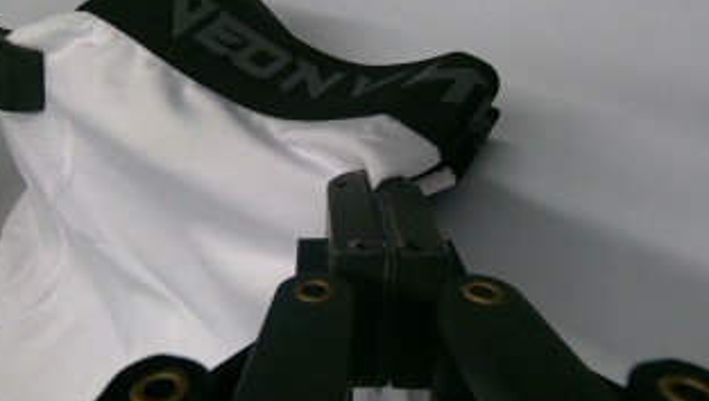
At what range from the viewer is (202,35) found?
0.17 meters

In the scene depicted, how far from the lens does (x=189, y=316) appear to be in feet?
0.58

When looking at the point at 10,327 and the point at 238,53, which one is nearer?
the point at 238,53

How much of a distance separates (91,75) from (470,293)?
0.489 ft

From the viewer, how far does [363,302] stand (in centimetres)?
7.9

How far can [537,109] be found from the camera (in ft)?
0.55

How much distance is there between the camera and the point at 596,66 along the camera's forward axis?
16.8 centimetres

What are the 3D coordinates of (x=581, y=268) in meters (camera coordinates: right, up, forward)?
(0.063, -0.019, 0.143)

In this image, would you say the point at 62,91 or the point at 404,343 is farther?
the point at 62,91

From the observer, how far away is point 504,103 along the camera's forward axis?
0.570 feet

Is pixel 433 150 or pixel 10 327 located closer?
pixel 433 150

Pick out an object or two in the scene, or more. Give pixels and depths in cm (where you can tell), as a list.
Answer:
- white table (633, 39): 16.8 cm
- shorts (180, 243)
- black waistband (293, 62): 17.0 cm

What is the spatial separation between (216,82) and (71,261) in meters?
0.11

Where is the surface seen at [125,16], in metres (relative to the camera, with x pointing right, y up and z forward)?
(-0.080, 0.064, 0.163)

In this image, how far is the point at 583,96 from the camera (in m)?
0.17

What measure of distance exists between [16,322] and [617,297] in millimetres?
232

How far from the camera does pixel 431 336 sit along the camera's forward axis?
73 millimetres
